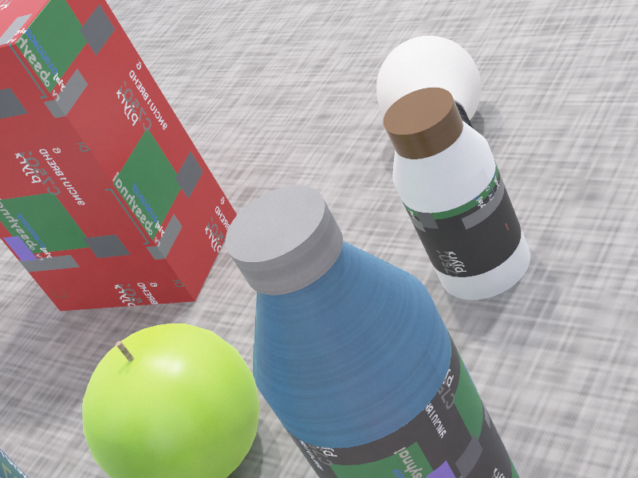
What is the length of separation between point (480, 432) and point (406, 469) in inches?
1.24

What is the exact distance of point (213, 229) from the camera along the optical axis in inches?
21.95

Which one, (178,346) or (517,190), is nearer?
(178,346)

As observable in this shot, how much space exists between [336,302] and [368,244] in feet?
0.77

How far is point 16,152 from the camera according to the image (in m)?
0.49

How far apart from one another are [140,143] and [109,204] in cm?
3.5

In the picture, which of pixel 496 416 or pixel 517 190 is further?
pixel 517 190

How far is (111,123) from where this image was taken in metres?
0.49

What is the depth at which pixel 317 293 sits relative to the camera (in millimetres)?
281

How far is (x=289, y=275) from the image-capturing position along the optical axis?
0.27 metres

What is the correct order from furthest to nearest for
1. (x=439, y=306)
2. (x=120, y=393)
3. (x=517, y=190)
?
1. (x=517, y=190)
2. (x=439, y=306)
3. (x=120, y=393)

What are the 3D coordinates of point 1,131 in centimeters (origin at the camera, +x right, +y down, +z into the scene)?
(-14.9, -5.0, 48.3)

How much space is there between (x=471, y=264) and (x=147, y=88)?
0.19m

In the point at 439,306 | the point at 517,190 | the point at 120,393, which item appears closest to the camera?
the point at 120,393

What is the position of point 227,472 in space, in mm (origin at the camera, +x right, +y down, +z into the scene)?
(-37, 95, 418)

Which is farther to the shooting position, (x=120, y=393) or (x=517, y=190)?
(x=517, y=190)

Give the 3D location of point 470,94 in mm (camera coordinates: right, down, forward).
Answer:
(77, -74, 523)

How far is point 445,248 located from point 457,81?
115 millimetres

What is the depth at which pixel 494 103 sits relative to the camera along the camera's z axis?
55.9 centimetres

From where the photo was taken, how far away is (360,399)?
28.7 centimetres

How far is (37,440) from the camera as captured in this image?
508mm

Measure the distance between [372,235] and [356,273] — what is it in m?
0.23

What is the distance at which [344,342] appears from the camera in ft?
0.93
